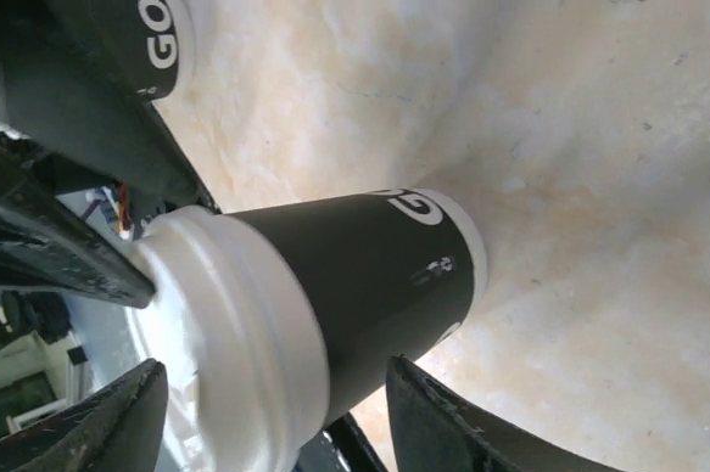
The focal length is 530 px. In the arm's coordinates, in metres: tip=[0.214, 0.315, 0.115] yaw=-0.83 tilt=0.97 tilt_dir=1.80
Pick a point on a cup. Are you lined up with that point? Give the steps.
Cup: at (313, 288)
Going straight down, the gripper lands at: (276, 368)
Gap right in the picture ≈ 0.003 m
Gap up in the picture ≈ 0.023 m
Picture right, in the arm's axes = (cos(yaw), sin(yaw)) = (cos(-0.83), sin(-0.83)) = (0.675, -0.738)
Picture up, in the arm's axes = (-sin(yaw), cos(yaw)) = (0.738, 0.675)
Move = gap right × picture right + gap up × picture up = 0.003 × (0.675, -0.738) + 0.023 × (0.738, 0.675) = (0.019, 0.013) m
Goal = tip + move = (0.214, 0.315) + (0.019, 0.013) = (0.233, 0.328) m
Length of the move = √(0.019² + 0.013²) = 0.023 m
Lined up (within 0.02 m)? 0.023 ≥ 0.02, so no
